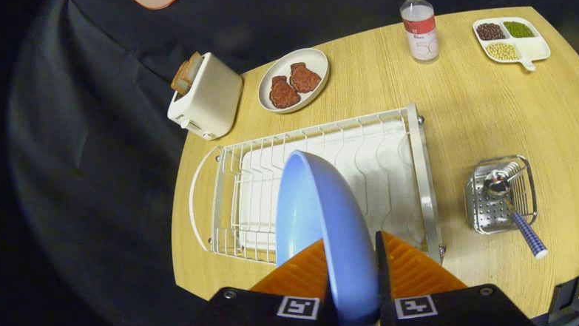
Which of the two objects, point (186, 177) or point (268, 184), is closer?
point (268, 184)

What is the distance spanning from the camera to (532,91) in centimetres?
23.9

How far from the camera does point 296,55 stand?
1.892ft

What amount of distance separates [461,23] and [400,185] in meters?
0.45

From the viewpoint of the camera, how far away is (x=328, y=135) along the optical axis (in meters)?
0.44

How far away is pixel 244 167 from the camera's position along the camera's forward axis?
0.54 m

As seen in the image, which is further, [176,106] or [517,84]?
[176,106]

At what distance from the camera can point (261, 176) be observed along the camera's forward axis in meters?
0.51

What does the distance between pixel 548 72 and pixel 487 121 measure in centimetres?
19.8

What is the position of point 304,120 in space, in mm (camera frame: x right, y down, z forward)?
(30, -102, 508)

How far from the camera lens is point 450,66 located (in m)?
0.35

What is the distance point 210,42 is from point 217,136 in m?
0.42

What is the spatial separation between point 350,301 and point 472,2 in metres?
0.72

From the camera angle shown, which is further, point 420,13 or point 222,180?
point 222,180

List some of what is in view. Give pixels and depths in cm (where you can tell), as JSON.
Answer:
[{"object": "wooden table", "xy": [542, 112], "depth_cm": 22.2}, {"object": "white plate", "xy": [293, 80], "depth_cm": 55.3}, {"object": "white wire dish rack", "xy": [382, 182]}, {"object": "clear bottle", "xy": [420, 24]}, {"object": "small metal basket", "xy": [500, 197], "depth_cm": 22.0}, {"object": "white toaster", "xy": [206, 96], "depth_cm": 55.9}]

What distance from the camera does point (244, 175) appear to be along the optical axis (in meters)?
0.54

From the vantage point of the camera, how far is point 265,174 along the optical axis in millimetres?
500

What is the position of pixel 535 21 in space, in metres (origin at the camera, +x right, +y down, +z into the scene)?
(0.538, -0.372, 0.230)
